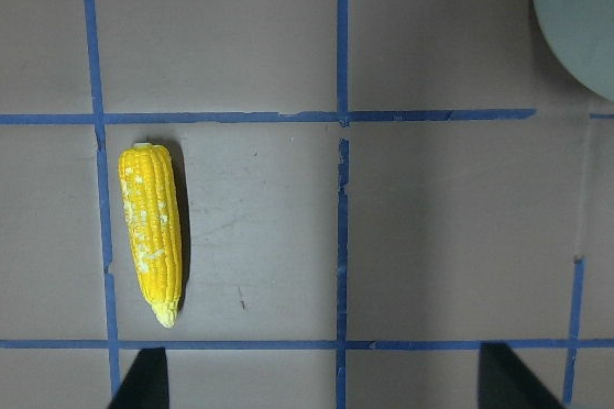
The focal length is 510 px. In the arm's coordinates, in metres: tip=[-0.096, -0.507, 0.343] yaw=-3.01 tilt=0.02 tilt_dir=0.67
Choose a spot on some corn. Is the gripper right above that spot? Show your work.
Corn: at (147, 184)
Going straight down, the gripper lands at: (298, 190)
Error right in the image ≈ -0.137 m
Error up in the image ≈ 0.015 m
Image right, in the arm's axes = (cos(yaw), sin(yaw)) = (cos(-3.01), sin(-3.01)) = (-0.991, -0.131)
Image up, in the arm's axes = (-sin(yaw), cos(yaw)) = (0.131, -0.991)
Move = error right · image right + error up · image up = -0.137 · (-0.991, -0.131) + 0.015 · (0.131, -0.991) = (0.138, 0.003) m
New position = tip + move = (-0.096, -0.507) + (0.138, 0.003) = (0.042, -0.504) m
Distance to move = √(0.138² + 0.003²) = 0.138 m
Lined up (within 0.02 m)? 0.138 ≥ 0.02, so no
